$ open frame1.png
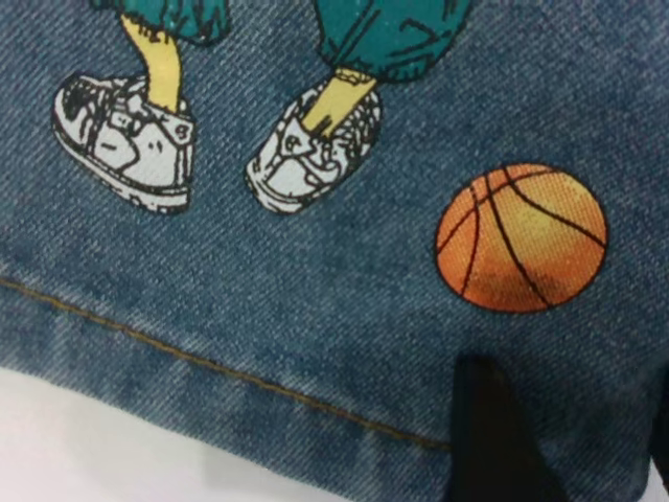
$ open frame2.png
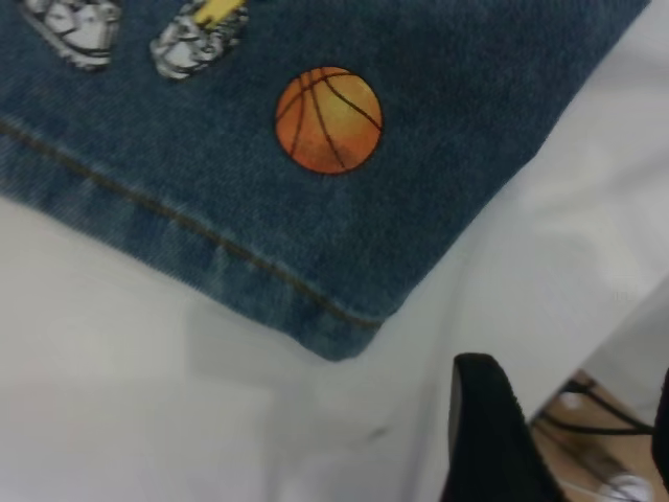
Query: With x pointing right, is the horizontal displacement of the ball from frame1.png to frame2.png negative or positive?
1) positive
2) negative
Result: 2
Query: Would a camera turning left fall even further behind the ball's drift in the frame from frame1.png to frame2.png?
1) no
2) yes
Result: 1
